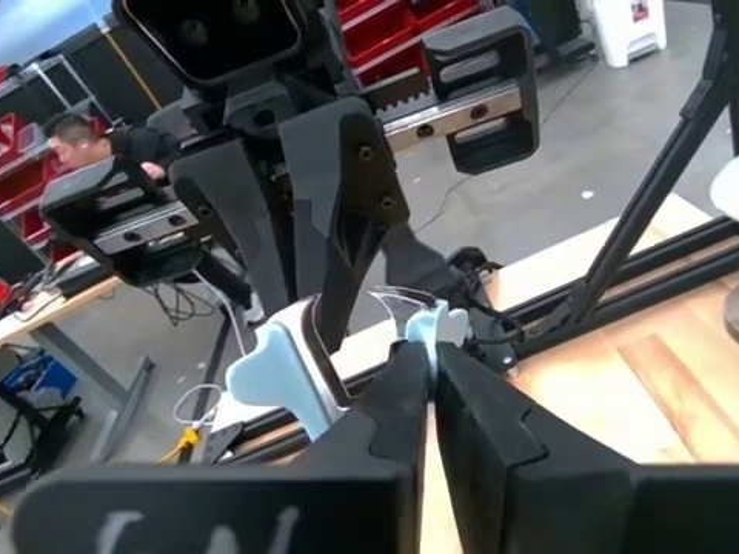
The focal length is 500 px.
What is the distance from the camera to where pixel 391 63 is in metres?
3.85

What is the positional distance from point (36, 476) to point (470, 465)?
315.1 cm

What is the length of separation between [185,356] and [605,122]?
2.76 m

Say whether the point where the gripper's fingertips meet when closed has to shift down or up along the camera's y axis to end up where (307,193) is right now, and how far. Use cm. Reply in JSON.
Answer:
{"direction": "up", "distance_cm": 4.6}

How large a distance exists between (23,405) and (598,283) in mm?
2975

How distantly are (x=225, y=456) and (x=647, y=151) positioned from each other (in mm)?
2446

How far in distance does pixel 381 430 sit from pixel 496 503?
0.058 feet

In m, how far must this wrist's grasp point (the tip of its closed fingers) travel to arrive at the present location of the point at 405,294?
0.41

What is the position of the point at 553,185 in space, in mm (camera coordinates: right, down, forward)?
(945, -470, 2521)

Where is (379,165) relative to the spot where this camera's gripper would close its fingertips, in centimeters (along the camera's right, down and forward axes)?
(-1.0, -5.9, 6.5)

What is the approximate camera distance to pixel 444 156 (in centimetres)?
353.0

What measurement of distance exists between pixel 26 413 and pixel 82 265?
1.12 metres

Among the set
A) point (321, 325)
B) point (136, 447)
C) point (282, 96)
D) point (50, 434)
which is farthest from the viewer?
point (50, 434)

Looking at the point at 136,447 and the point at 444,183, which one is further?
the point at 444,183

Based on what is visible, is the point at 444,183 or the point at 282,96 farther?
the point at 444,183

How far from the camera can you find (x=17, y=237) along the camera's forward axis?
4.65m

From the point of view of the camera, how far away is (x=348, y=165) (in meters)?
0.17

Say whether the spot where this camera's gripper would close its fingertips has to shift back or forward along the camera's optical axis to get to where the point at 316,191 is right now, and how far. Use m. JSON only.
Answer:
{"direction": "forward", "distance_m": 0.046}

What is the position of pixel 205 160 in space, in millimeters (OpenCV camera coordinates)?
(-54, -38, 166)

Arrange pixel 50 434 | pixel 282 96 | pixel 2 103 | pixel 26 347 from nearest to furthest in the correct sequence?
pixel 282 96 → pixel 50 434 → pixel 26 347 → pixel 2 103

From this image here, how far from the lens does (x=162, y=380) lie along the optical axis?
110.36 inches

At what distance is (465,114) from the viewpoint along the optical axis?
176 mm

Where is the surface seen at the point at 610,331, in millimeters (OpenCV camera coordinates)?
(273, 62, 552)

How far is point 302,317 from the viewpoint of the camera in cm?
12.5

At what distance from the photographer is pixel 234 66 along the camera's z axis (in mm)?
172

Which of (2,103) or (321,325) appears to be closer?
(321,325)

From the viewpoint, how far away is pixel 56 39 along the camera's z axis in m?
4.19
